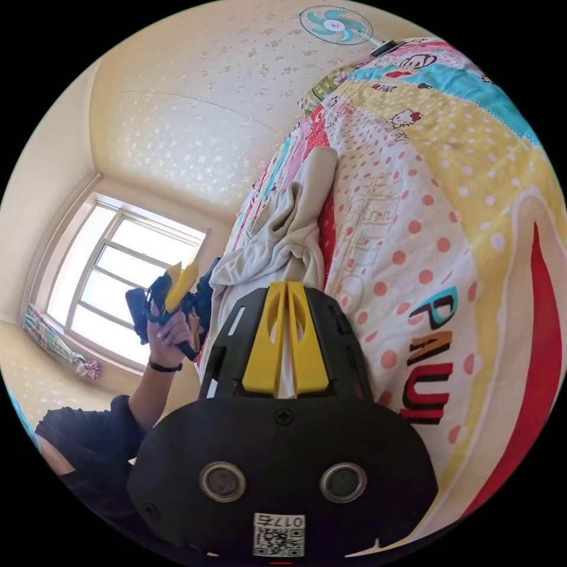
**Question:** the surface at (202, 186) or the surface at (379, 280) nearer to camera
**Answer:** The surface at (379, 280).

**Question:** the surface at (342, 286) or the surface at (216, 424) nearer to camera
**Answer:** The surface at (216, 424).

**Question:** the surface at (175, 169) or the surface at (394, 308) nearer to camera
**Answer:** The surface at (394, 308).

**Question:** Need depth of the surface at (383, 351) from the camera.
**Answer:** 2.8 inches.

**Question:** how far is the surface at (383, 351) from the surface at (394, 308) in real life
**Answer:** 1.0 inches.

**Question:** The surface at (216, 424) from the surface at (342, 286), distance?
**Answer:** 4.5 inches.

